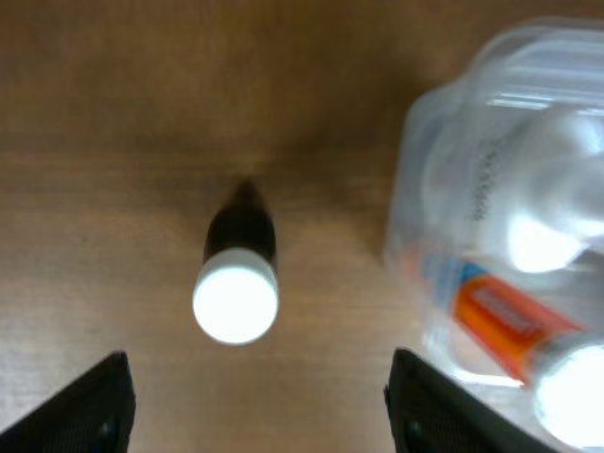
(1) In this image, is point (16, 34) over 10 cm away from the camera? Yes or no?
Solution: yes
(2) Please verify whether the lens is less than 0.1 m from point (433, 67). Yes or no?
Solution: no
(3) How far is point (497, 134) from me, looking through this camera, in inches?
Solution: approximately 5.8 in
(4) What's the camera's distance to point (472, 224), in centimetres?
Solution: approximately 16.0 cm
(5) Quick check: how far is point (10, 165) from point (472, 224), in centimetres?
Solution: approximately 24.8 cm
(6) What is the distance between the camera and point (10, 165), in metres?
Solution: approximately 0.226 m
